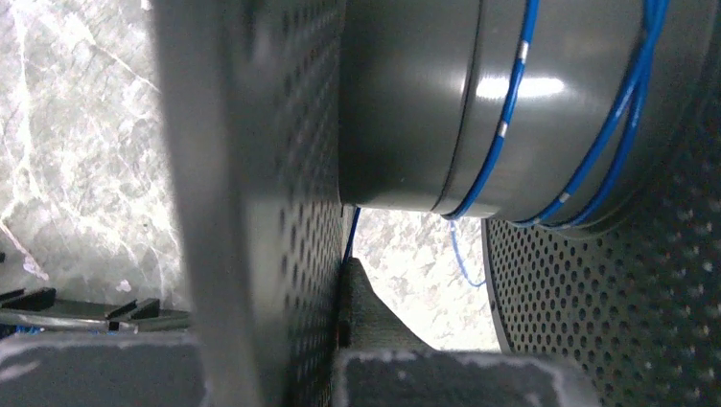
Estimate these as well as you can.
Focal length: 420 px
Of the spot at pixel (37,172) and the spot at pixel (362,291), which lies nearer to the camera? Return JSON. Answer: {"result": "spot at pixel (362,291)"}
How far apart are the spot at pixel (444,333) and the spot at pixel (46,129) in real space, point to point, in metres? Return JSON. Answer: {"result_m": 0.406}
Work out how far the spot at pixel (37,172) is from the spot at pixel (362,291). Measure in metres. Return JSON. Answer: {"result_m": 0.382}
